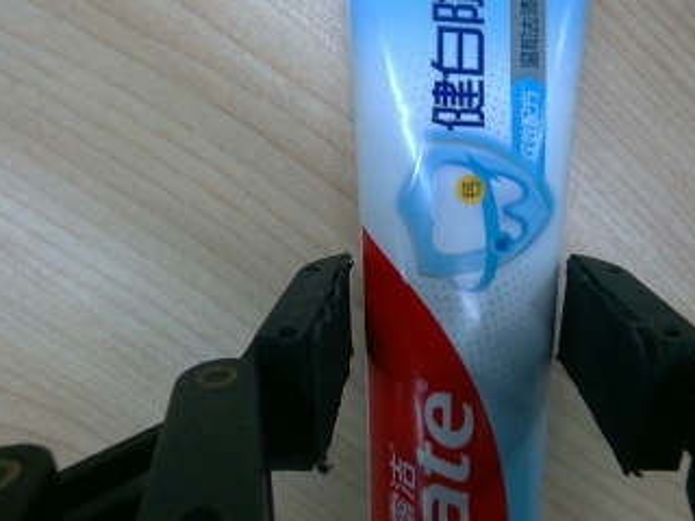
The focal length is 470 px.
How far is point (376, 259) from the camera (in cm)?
8.1
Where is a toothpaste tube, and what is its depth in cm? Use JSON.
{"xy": [465, 68], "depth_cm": 9.1}
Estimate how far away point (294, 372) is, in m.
0.07
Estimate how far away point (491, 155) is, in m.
0.09
